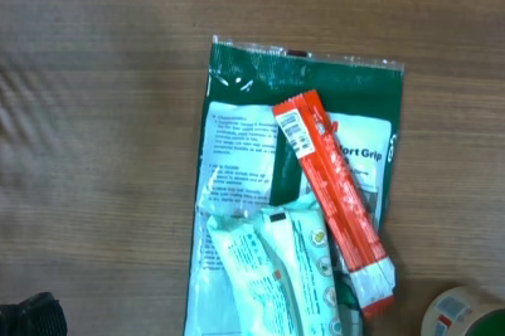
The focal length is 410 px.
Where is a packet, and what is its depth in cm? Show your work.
Pixel: (272, 249)
Opposite edges: (235, 303), (334, 282)
Size in the image = sqrt((334 - 235)^2 + (303 - 282)^2) = 101 px
Actual size ≈ 6.3 cm
Depth = focal length * actual size / size in the image = 410 * 6.3 / 101 = 25.6 cm
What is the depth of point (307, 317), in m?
0.25
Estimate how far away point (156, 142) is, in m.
0.29
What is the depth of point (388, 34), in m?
0.31
